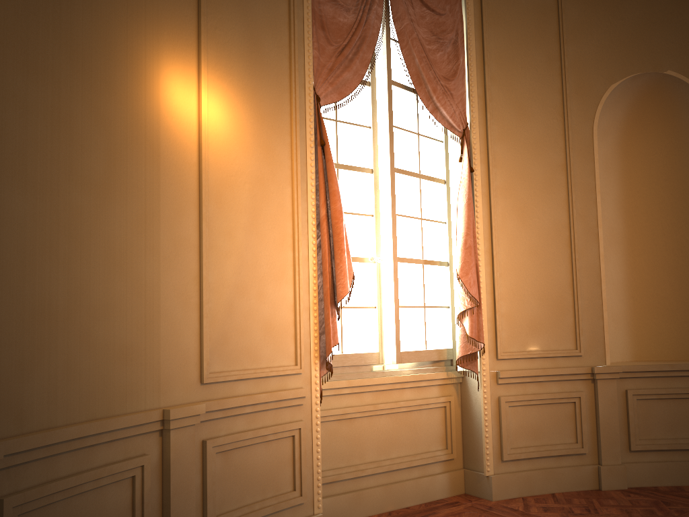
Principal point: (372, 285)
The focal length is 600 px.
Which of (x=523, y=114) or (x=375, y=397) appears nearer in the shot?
(x=375, y=397)

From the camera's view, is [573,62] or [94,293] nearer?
[94,293]

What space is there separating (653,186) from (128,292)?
429 cm

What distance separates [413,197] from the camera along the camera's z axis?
4.24 m

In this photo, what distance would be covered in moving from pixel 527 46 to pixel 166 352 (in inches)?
140

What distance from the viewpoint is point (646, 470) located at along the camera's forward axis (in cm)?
438

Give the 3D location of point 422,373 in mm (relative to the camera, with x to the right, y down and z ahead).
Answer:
(353, 618, 4198)

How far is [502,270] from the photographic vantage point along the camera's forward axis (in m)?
4.34

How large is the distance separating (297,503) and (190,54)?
2.38 meters

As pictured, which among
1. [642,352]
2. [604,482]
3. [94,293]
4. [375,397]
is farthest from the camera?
[642,352]

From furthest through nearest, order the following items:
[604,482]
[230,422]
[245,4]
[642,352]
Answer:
[642,352]
[604,482]
[245,4]
[230,422]

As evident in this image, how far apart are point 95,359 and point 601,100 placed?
4.05m

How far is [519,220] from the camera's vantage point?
14.5 feet

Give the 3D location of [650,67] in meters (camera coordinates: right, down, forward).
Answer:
(2.17, -1.70, 4.65)

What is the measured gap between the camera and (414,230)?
4.21 metres

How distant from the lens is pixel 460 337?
422cm

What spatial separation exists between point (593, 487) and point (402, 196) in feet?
8.28

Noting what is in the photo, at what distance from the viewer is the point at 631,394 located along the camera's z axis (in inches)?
174

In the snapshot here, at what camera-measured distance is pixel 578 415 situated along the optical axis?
4382 millimetres

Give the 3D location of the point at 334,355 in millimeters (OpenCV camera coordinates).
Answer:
(-240, 443, 3830)

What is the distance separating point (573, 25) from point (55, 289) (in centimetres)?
421

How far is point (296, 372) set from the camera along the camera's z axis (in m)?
3.32

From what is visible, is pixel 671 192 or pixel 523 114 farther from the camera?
pixel 671 192
